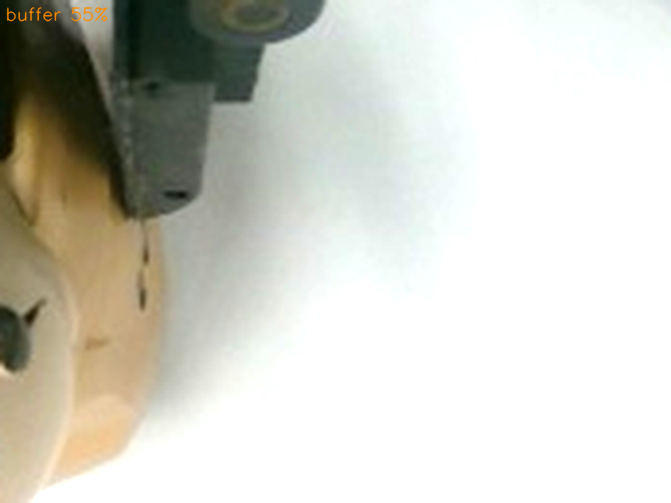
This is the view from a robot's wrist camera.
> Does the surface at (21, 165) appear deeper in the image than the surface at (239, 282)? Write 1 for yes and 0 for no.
0
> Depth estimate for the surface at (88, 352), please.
About 0.089 m
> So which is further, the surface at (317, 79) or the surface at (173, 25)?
The surface at (317, 79)
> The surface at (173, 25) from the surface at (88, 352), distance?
About 0.037 m
